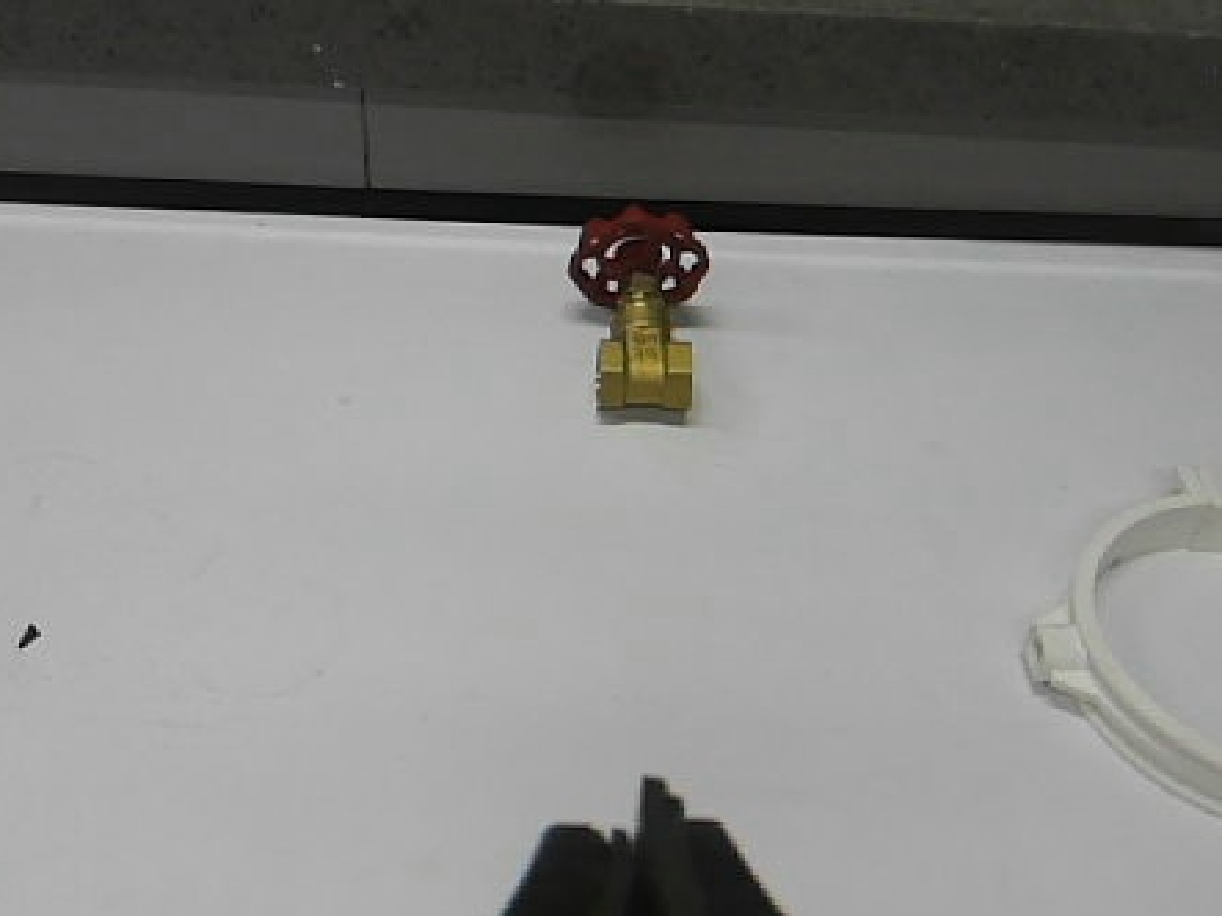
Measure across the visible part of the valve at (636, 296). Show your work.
Physical span ≈ 7.3 cm
Edge pixels: (633, 405), (640, 207)
Span in pixels = sqrt((640 - 633)^2 + (405 - 207)^2) = 198 px
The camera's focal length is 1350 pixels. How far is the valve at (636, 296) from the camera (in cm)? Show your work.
Depth = focal length * physical span / span in pixels = 1350 * 7.3 / 198 = 49.8 cm
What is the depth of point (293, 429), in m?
0.475
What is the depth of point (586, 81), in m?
0.529
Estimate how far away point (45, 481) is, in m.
0.448
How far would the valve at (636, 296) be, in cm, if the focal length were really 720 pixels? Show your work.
Depth = focal length * physical span / span in pixels = 720 * 7.3 / 198 = 26.5 cm
